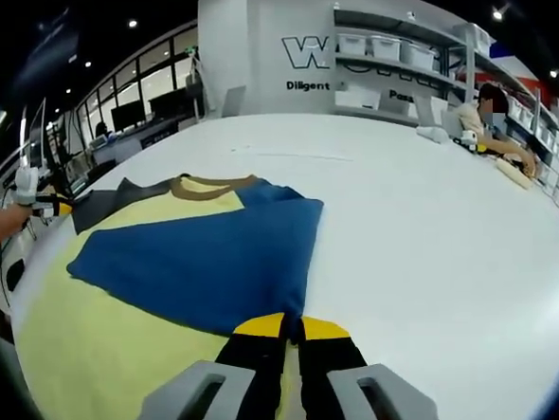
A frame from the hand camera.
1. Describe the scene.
A yellow, blue and dark grey shirt lies partly folded on a large white table, with a gripper's yellow-tipped jaws at its edge. Behind the table are shelves holding white bins and a wall with lettering. A person is at the far right side of the table, and monitors stand on desks at the left.
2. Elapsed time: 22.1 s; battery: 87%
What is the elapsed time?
The elapsed time is 22.1 s.
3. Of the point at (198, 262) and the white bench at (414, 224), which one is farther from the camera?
the white bench
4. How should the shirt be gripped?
Gently pinch the fabric edge.
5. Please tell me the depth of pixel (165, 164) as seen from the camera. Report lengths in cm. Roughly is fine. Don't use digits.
forty-one centimetres
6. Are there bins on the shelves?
Yes, there are white bins on the shelves.
